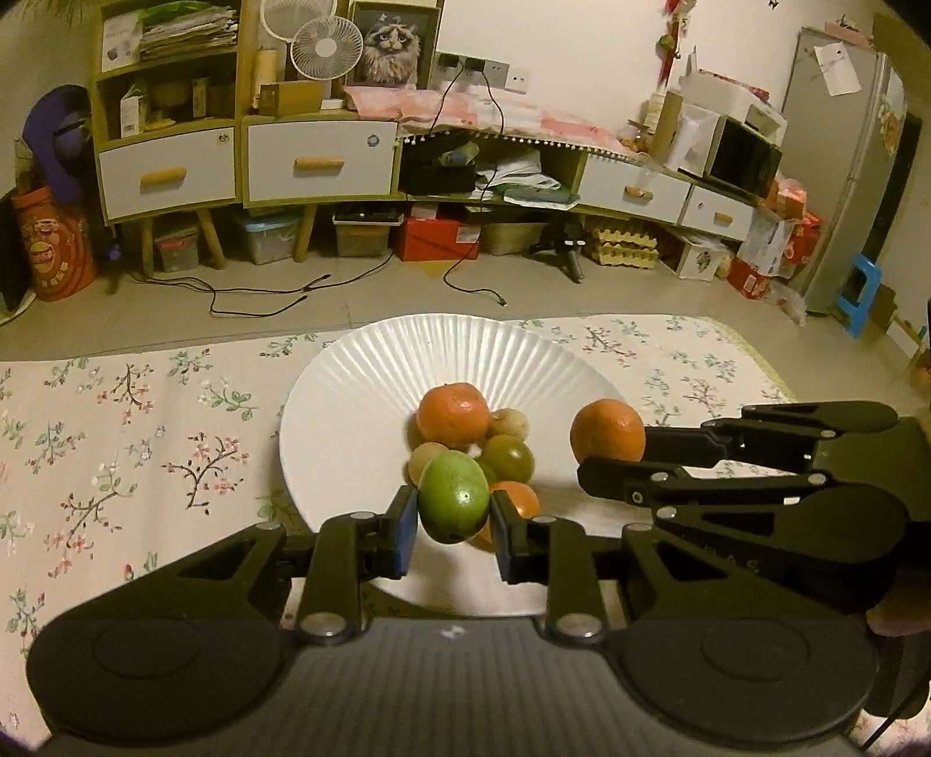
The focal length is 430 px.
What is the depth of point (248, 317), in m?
0.886
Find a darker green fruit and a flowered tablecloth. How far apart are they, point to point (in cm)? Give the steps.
Darker green fruit: pixel (510, 457), depth ≈ 23.7 cm
Flowered tablecloth: pixel (134, 420), depth ≈ 23.7 cm
Offset across the image ≈ 24.9 cm
Depth offset = 23.7 − 23.7 = 0.0 cm
Straight-line distance = √(offset across the image² + depth offset²) = √(24.9² + 0.0²) = 24.9 cm
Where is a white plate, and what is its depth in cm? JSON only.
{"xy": [349, 373], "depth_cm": 25.6}
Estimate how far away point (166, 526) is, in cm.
19.2
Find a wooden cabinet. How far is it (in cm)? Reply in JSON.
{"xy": [245, 163], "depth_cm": 82.6}
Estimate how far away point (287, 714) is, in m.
0.040
